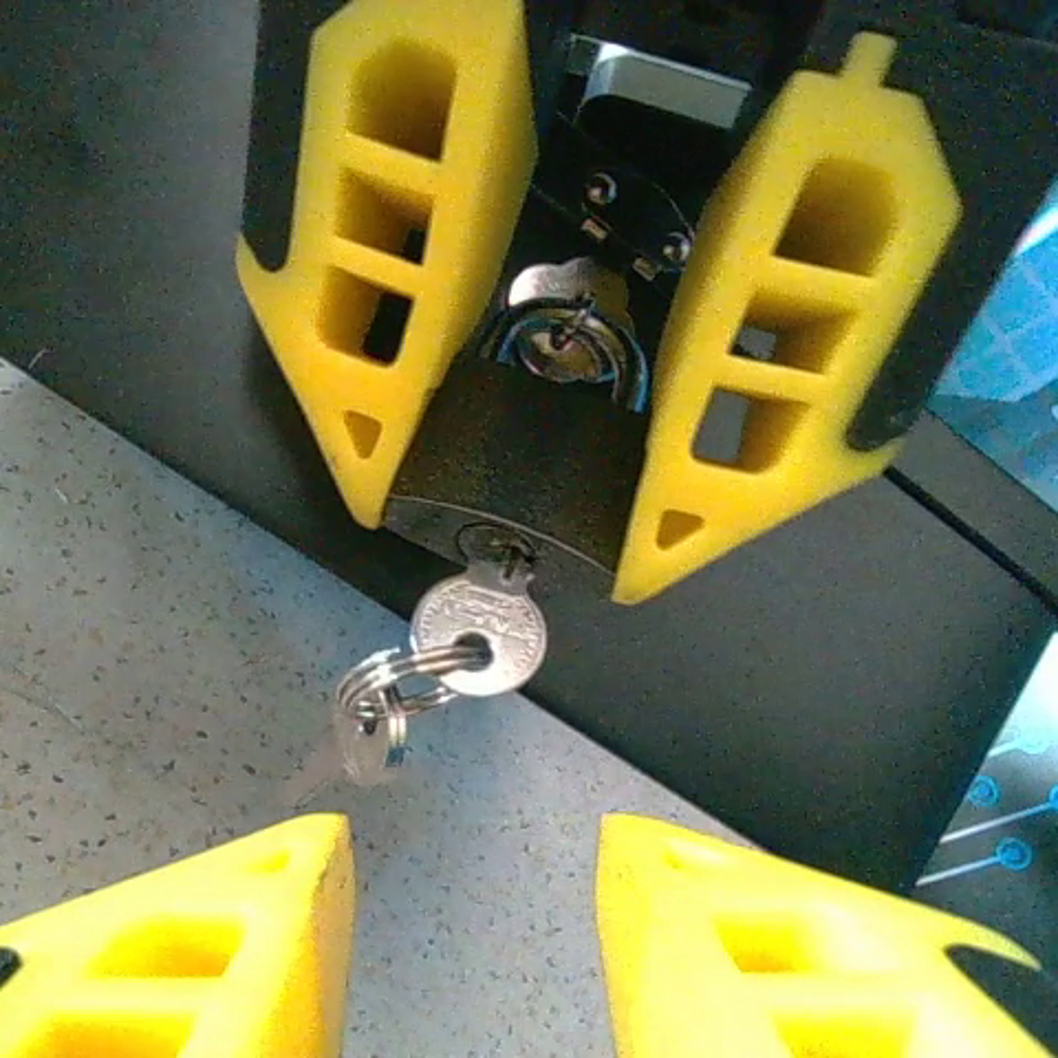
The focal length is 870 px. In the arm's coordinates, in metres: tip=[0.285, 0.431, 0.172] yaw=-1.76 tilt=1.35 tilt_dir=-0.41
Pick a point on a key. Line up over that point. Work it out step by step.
Key: at (479, 629)
Going straight down, the gripper lands: left of the picture
Error right in the picture ≈ -0.003 m
Error up in the picture ≈ 0.029 m
Picture right, in the arm's axes = (cos(yaw), sin(yaw)) = (cos(-1.76), sin(-1.76)) = (-0.188, -0.982)
Picture up, in the arm's axes = (-sin(yaw), cos(yaw)) = (0.982, -0.188)
Move = error right × picture right + error up × picture up = -0.003 × (-0.188, -0.982) + 0.029 × (0.982, -0.188) = (0.029, -0.003) m
Goal = tip + move = (0.285, 0.431) + (0.029, -0.003) = (0.314, 0.428) m
Distance to move = √(0.029² + (-0.003)²) = 0.029 m
Lined up already (within 0.02 m)? 0.029 ≥ 0.02, so no
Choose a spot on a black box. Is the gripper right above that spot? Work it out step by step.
Black box: at (20, 245)
Going straight down, the gripper lands: left of the picture
Error right in the picture ≈ -0.071 m (measured parallel to the ground, though from here the point appears right of the landing spot)
Error up in the picture ≈ 0.085 m
Picture right, in the arm's axes = (cos(yaw), sin(yaw)) = (cos(-1.76), sin(-1.76)) = (-0.188, -0.982)
Picture up, in the arm's axes = (-sin(yaw), cos(yaw)) = (0.982, -0.188)
Move = error right × picture right + error up × picture up = -0.071 × (-0.188, -0.982) + 0.085 × (0.982, -0.188) = (0.097, 0.054) m
Goal = tip + move = (0.285, 0.431) + (0.097, 0.054) = (0.382, 0.485) m
Distance to move = √(0.097² + 0.054²) = 0.111 m
Lined up (within 0.02 m)? 0.111 ≥ 0.02, so no
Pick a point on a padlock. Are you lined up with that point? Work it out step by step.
Padlock: at (514, 472)
Going straight down, the gripper lands: left of the picture
Error right in the picture ≈ -0.010 m (measured parallel to the ground, though from here the point appears right of the landing spot)
Error up in the picture ≈ 0.041 m
Picture right, in the arm's axes = (cos(yaw), sin(yaw)) = (cos(-1.76), sin(-1.76)) = (-0.188, -0.982)
Picture up, in the arm's axes = (-sin(yaw), cos(yaw)) = (0.982, -0.188)
Move = error right × picture right + error up × picture up = -0.010 × (-0.188, -0.982) + 0.041 × (0.982, -0.188) = (0.042, 0.002) m
Goal = tip + move = (0.285, 0.431) + (0.042, 0.002) = (0.327, 0.433) m
Distance to move = √(0.042² + 0.002²) = 0.042 m
Lined up (within 0.02 m)? 0.042 ≥ 0.02, so no
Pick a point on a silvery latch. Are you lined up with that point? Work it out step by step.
Silvery latch: at (646, 82)
Going straight down, the gripper lands: left of the picture
Error right in the picture ≈ -0.008 m (measured parallel to the ground, though from here the point appears right of the landing spot)
Error up in the picture ≈ 0.119 m
Picture right, in the arm's axes = (cos(yaw), sin(yaw)) = (cos(-1.76), sin(-1.76)) = (-0.188, -0.982)
Picture up, in the arm's axes = (-sin(yaw), cos(yaw)) = (0.982, -0.188)
Move = error right × picture right + error up × picture up = -0.008 × (-0.188, -0.982) + 0.119 × (0.982, -0.188) = (0.118, -0.015) m
Goal = tip + move = (0.285, 0.431) + (0.118, -0.015) = (0.403, 0.416) m
Distance to move = √(0.118² + (-0.015)²) = 0.119 m
Lined up (within 0.02 m)? 0.119 ≥ 0.02, so no
